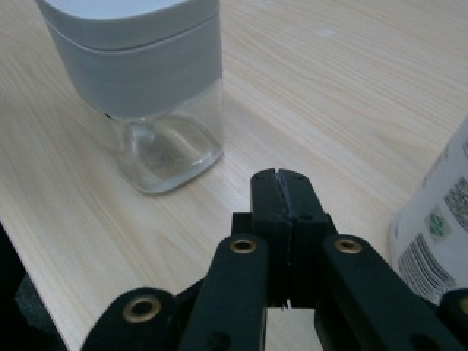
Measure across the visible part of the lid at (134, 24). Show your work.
True span: about 6.3 cm
Endpoints: (48, 24), (199, 24)
Apparent span = 199 - 48 = 151 px
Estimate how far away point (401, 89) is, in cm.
29.0
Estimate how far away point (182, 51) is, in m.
0.142
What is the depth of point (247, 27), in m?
0.349
